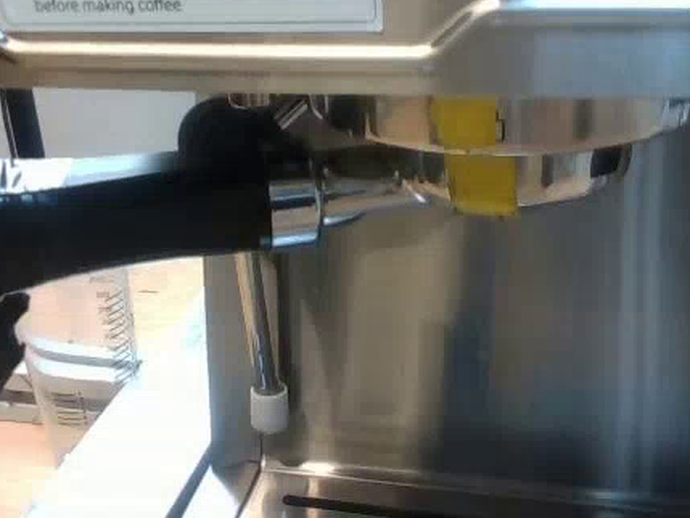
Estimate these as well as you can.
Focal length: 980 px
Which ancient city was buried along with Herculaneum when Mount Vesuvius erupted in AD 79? The city of Pompeii was buried along with Herculaneum.
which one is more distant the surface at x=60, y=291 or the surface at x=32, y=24 the surface at x=60, y=291
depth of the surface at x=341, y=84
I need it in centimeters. It's roughly 17.1 cm from the lens.
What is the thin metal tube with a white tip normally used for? It is normally used to steam and froth milk.
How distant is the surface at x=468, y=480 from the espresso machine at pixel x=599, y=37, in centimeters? The distance is about 20.6 cm.
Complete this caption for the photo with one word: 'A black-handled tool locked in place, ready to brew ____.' Coffee
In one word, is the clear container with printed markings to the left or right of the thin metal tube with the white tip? Left
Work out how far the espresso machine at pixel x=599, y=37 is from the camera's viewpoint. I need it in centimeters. Maybe 15.9 cm.
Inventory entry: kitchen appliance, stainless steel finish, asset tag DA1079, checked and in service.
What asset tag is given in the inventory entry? The asset tag is DA1079.
